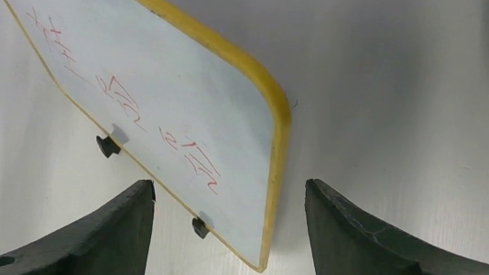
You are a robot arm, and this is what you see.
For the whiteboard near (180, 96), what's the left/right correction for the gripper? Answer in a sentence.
Lining my fingers up with the whiteboard near (180, 96) takes a sideways move of 2.7 centimetres left.
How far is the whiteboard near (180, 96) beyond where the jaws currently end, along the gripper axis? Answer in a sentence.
Counting only the direction the gripper points, the whiteboard near (180, 96) is ahead of the jaw tips by 7.9 centimetres.
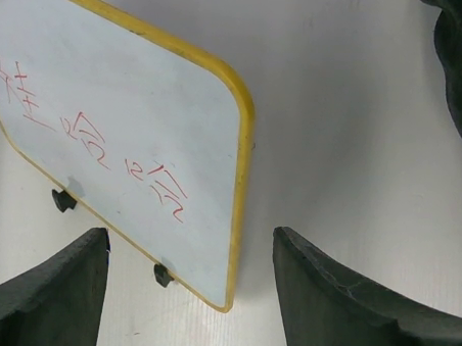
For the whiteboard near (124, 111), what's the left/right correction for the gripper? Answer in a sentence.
Lining my fingers up with the whiteboard near (124, 111) takes a sideways move of 4.4 centimetres left.
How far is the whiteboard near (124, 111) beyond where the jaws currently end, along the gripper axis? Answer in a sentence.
Counting only the direction the gripper points, the whiteboard near (124, 111) is ahead of the jaw tips by 14.2 centimetres.
